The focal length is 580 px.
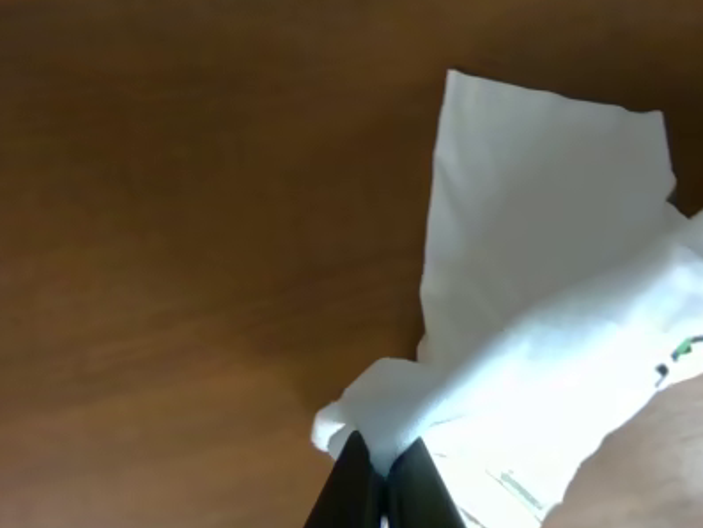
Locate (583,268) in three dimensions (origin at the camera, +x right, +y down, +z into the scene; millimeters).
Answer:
(172, 3, 413)

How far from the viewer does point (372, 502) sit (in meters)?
0.070

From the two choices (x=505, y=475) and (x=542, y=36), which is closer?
(x=505, y=475)

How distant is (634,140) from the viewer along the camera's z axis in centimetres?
42.2

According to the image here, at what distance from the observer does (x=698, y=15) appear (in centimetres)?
43.2

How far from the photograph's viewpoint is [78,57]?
406 millimetres

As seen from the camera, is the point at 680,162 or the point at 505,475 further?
the point at 680,162

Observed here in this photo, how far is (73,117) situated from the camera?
40.3cm

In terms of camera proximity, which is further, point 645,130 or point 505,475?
point 645,130

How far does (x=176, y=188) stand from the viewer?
40.4 cm

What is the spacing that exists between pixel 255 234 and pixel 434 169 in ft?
0.444

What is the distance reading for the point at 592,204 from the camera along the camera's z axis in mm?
417

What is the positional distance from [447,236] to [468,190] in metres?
0.038

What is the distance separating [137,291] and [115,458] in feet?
0.360

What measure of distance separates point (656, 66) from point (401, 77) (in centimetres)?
20.2

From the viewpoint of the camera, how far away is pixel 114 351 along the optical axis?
394 millimetres

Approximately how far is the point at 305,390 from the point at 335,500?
1.100 feet

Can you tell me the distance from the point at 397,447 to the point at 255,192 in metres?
0.339

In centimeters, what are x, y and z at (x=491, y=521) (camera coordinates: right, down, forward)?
(9.5, 17.3, 38.1)

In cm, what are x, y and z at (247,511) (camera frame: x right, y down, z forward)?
(-6.9, 16.5, 39.2)

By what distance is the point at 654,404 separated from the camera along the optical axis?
1.342 ft
